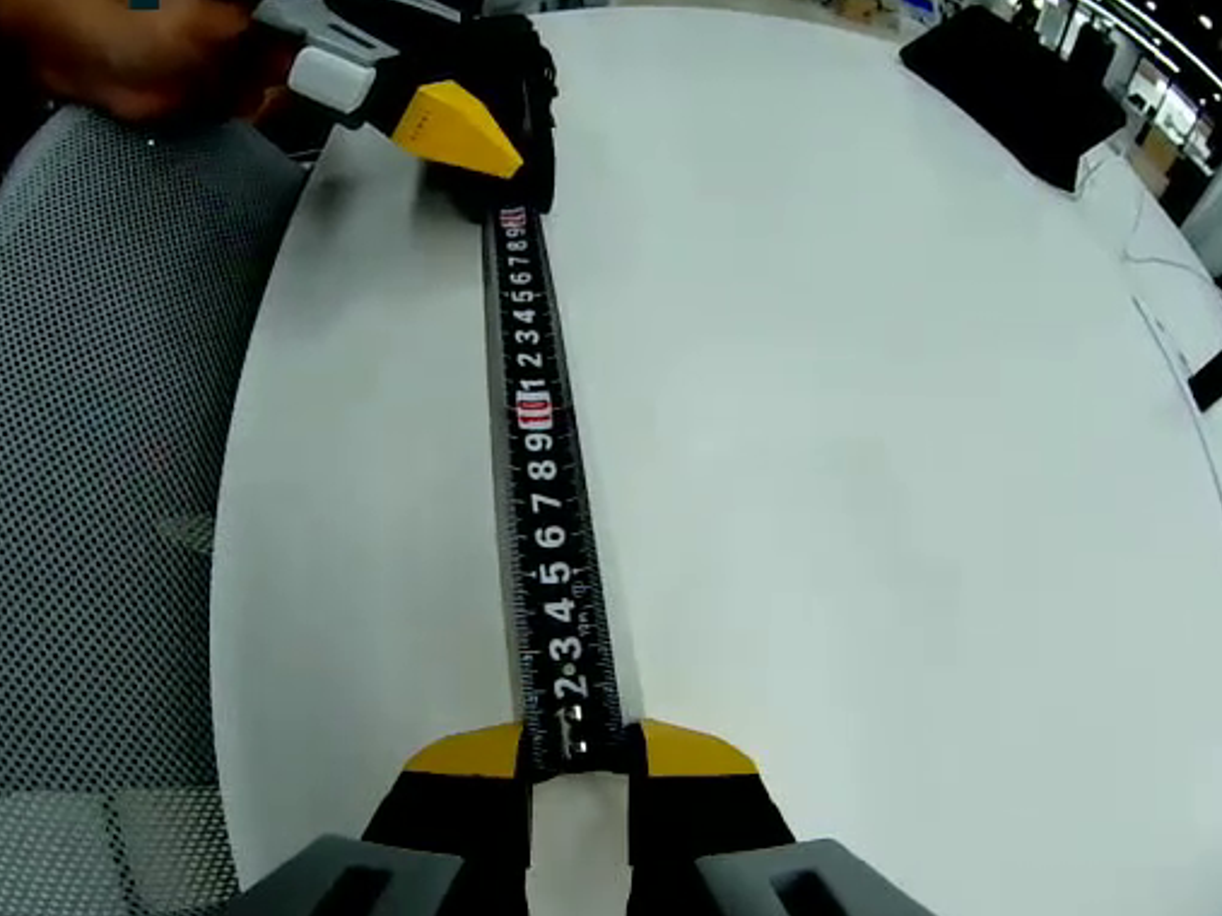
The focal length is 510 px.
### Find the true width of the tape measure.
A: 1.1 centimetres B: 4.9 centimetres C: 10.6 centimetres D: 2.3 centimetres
D

